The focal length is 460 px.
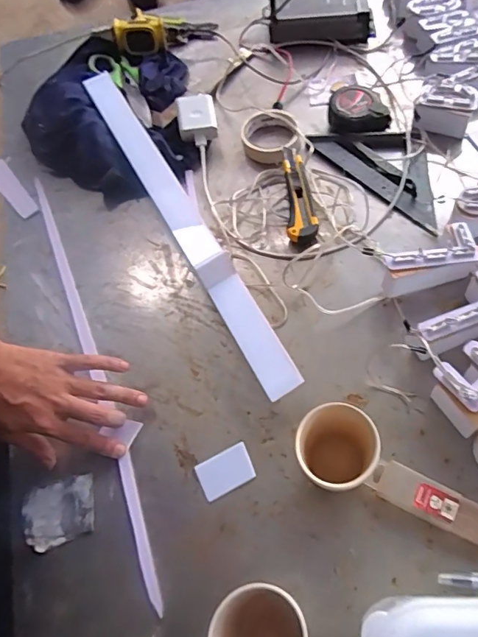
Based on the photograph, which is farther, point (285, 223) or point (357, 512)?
point (285, 223)

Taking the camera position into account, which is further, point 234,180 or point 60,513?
point 234,180

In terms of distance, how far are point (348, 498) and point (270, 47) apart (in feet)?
2.452

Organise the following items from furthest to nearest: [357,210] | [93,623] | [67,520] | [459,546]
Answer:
[357,210] → [67,520] → [93,623] → [459,546]

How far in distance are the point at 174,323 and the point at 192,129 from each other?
1.011ft

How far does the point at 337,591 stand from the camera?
42.9 cm

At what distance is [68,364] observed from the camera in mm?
508

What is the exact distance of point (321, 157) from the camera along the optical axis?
0.681 meters

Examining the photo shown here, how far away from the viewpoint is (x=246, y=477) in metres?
0.489

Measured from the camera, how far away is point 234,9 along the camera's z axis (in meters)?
0.924

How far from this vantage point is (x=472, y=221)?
0.545 metres

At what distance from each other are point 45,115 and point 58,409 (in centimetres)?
50.6

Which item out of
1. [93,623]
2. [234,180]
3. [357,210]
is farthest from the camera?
[234,180]

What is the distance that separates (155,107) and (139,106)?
0.027 metres

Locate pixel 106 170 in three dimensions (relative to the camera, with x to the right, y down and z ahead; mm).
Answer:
(-186, -220, 711)

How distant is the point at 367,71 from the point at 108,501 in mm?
753

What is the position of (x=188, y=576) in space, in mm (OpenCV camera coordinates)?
(-41, 243, 459)

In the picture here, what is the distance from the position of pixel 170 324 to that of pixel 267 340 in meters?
0.137

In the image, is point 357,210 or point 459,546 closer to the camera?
point 459,546

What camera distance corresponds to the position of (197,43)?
0.875 metres

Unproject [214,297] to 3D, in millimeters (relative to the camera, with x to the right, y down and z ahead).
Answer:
(-23, -28, 567)

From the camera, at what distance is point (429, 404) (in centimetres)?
48.6

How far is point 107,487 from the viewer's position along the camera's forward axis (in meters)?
0.513
